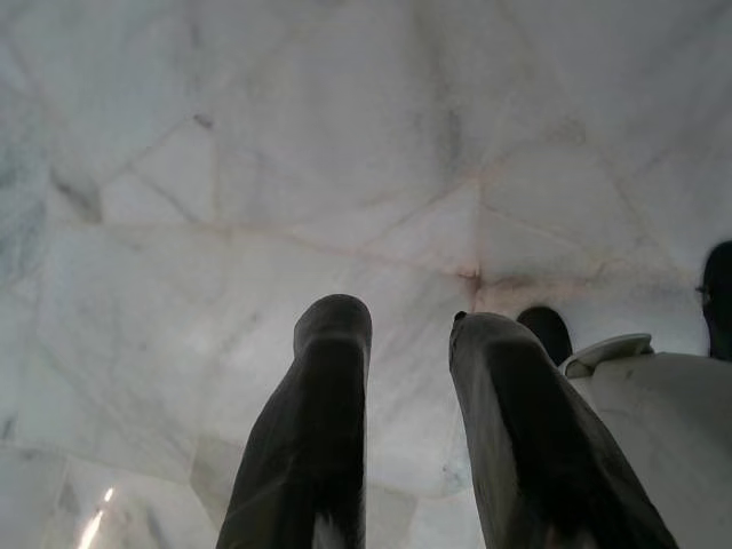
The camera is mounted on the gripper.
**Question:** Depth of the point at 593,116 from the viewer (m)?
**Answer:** It's roughly 0.625 metres from the lens.

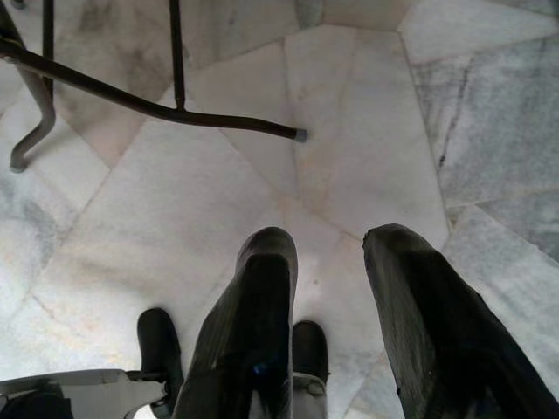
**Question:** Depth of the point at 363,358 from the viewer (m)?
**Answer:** It's roughly 0.634 metres from the lens.

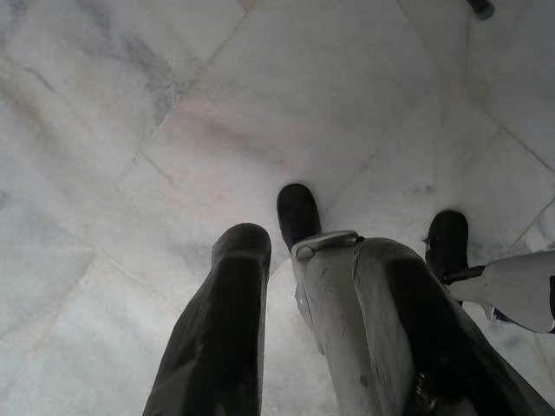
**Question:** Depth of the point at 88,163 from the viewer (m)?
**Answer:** It's roughly 0.623 metres from the lens.

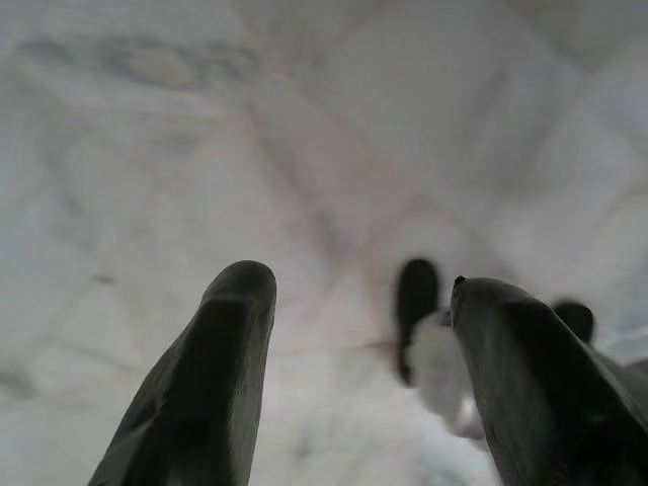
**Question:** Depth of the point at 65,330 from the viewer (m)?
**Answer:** It's roughly 0.822 metres from the lens.

